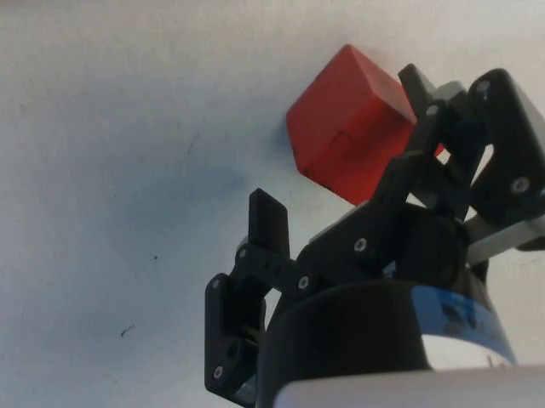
Determine whether the matt red cube located at (344, 122) is positioned at a distance of less than 0.1 meters from the camera.
A: No B: Yes
A
What distance is the point at (104, 146) from the camera at?
A: 0.27 meters B: 0.53 meters C: 0.14 meters
A
I want to know how far the point at (214, 99) is from the camera.
A: 0.14 meters B: 0.50 meters C: 0.07 meters D: 0.26 meters
D
Between the point at (339, 201) and the point at (149, 145), which is at greater depth?
A: the point at (149, 145) B: the point at (339, 201)
B
How far into the scene is the point at (150, 32), counting from the camera?
A: 0.44 meters B: 0.23 meters
B
